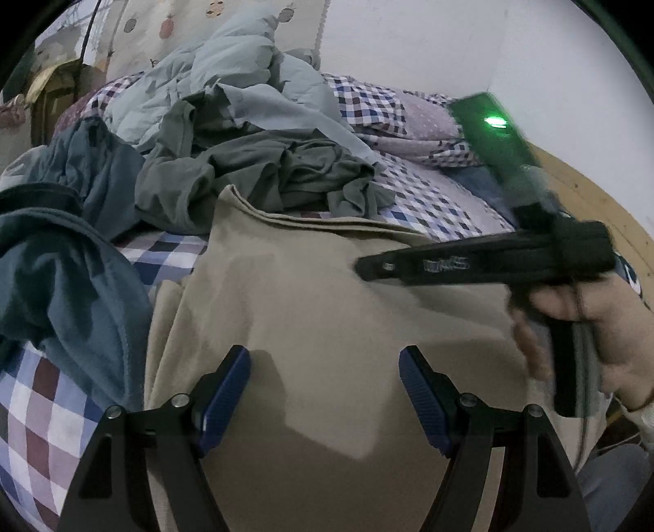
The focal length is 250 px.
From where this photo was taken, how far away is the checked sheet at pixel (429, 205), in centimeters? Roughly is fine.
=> Depth: 47 centimeters.
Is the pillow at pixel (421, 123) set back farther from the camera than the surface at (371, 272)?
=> Yes.
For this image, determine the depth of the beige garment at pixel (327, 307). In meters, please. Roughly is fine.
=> Close to 0.15 meters.
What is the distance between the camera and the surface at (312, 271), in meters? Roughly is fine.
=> Close to 0.18 meters.
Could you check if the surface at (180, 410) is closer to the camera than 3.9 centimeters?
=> No.
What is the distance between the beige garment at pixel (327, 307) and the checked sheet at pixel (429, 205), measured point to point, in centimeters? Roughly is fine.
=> Approximately 43 centimeters.
